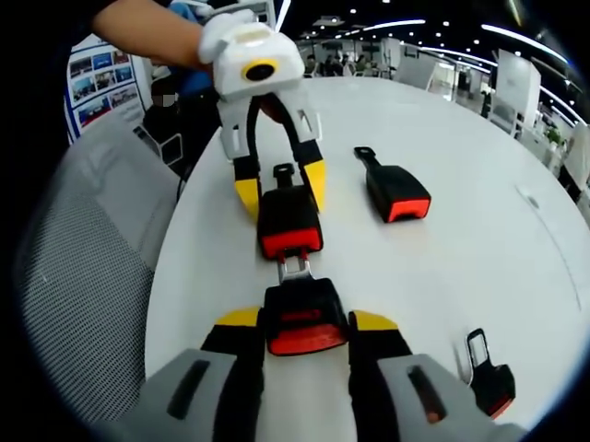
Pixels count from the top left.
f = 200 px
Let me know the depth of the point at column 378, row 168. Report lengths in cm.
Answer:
around 19.8 centimetres
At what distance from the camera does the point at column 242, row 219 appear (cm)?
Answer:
around 20.2 centimetres
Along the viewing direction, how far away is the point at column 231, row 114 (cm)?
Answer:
around 15.0 centimetres
